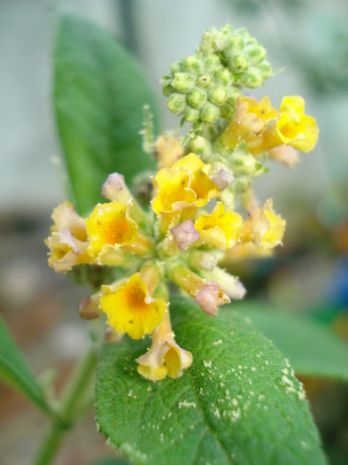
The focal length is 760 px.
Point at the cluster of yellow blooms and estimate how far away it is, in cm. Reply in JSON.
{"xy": [179, 228], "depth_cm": 9.2}
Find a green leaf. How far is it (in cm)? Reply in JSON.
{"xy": [96, 108], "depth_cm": 13.3}
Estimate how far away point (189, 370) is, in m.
0.094
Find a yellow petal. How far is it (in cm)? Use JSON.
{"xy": [132, 307], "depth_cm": 9.3}
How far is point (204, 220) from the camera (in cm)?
9.6
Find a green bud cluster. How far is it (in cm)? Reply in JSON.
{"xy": [215, 75], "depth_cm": 9.5}
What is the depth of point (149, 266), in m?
0.101
